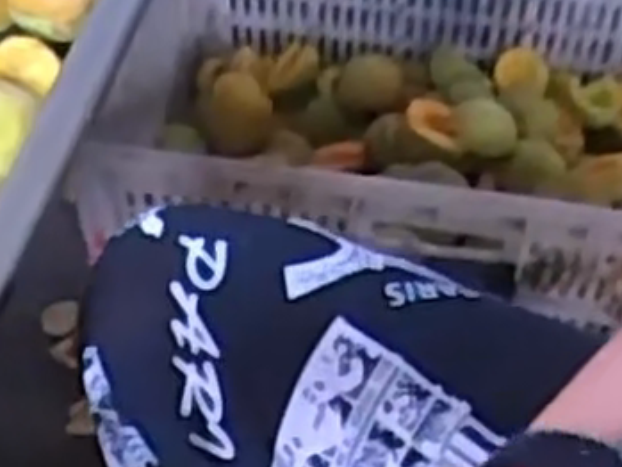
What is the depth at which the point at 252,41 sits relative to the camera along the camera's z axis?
3.890 ft

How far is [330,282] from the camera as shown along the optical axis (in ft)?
1.71

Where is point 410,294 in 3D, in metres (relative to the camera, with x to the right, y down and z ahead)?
(0.041, 0.025, 0.520)

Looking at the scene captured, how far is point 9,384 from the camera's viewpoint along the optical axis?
1.05 metres

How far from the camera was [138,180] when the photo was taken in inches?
33.28

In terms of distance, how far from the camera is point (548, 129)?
1.02 meters

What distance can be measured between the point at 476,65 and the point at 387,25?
0.09 metres

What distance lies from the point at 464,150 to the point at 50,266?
0.37m

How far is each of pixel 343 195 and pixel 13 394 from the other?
382 mm

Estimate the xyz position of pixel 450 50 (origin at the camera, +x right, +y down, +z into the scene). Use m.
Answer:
(0.125, -0.163, 1.133)

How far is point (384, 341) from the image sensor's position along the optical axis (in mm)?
500

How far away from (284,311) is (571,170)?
543 millimetres

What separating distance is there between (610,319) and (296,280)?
16.56 inches

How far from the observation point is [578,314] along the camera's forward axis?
87.8 cm

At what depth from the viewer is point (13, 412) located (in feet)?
3.41

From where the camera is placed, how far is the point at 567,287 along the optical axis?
2.861ft

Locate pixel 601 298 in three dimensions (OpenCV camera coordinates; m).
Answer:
(0.201, 0.045, 0.868)
